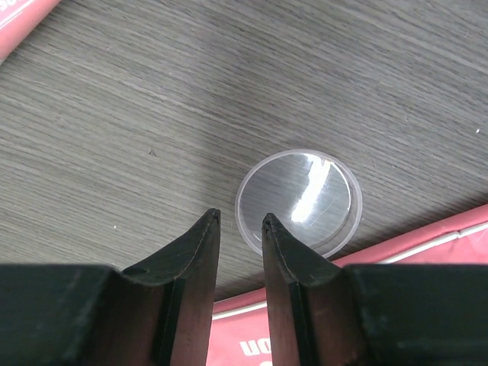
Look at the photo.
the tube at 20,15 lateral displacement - 9.0 centimeters to the left
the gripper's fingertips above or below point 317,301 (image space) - above
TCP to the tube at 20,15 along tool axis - 4.9 centimeters
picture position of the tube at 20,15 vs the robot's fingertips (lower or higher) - higher
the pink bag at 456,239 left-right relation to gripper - right
